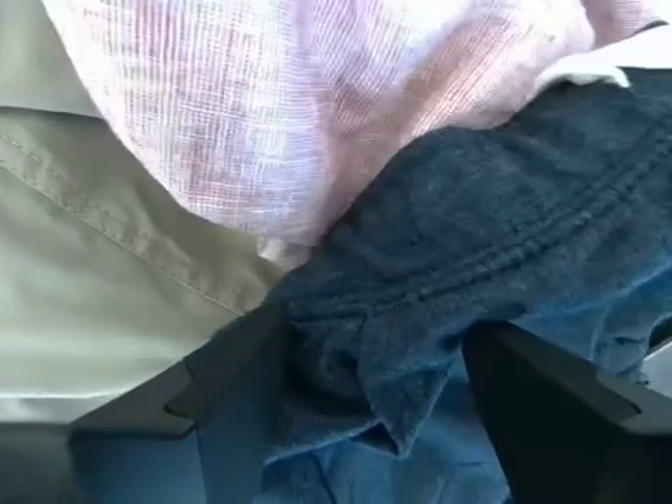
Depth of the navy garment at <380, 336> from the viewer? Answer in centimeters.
9.4 cm
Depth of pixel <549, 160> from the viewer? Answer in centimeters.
10.6 cm
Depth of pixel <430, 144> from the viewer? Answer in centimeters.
10.9 cm
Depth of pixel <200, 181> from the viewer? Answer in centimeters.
10.2 cm
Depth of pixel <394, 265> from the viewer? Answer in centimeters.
10.0 cm
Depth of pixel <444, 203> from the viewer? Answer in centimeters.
10.1 cm
